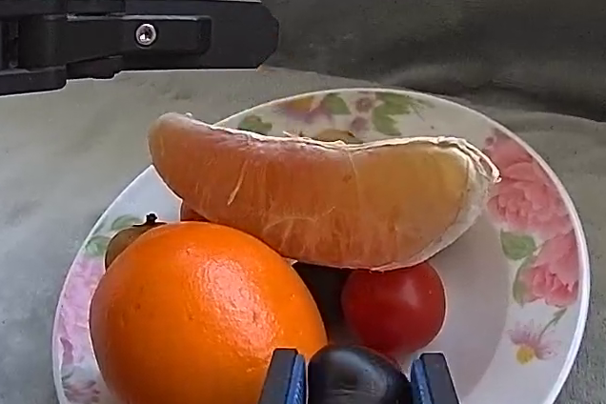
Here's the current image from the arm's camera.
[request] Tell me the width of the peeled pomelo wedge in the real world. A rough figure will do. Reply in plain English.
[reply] Roughly 35 millimeters.
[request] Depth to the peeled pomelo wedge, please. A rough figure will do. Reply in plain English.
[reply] Roughly 151 millimeters.
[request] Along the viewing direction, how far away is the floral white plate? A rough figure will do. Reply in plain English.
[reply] Approximately 178 millimeters.
